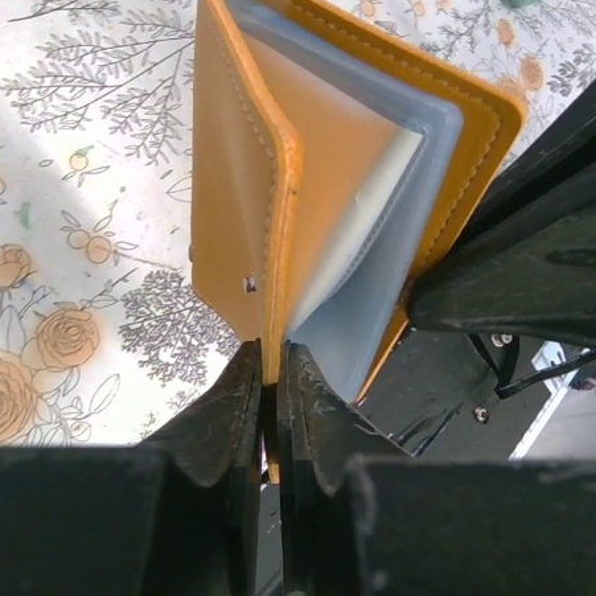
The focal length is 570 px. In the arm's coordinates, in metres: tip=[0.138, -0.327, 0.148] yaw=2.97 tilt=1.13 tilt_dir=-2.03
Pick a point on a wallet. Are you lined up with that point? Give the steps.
Wallet: at (356, 136)
Spot straight below the gripper: (126, 367)
Error right in the image ≈ -0.010 m, ignoring height (the point only appears right of the landing spot because of the viewpoint)
Error up in the image ≈ 0.040 m
Image right, in the arm's axes = (cos(yaw), sin(yaw)) = (cos(2.97), sin(2.97)) = (-0.985, 0.171)
Image up, in the arm's axes = (-sin(yaw), cos(yaw)) = (-0.171, -0.985)
Move = error right × image right + error up × image up = -0.010 × (-0.985, 0.171) + 0.040 × (-0.171, -0.985) = (0.003, -0.041) m
New position = tip + move = (0.138, -0.327) + (0.003, -0.041) = (0.141, -0.368) m
Length of the move = √(0.003² + (-0.041)²) = 0.041 m
Lined up (within 0.02 m)? 0.041 ≥ 0.02, so no
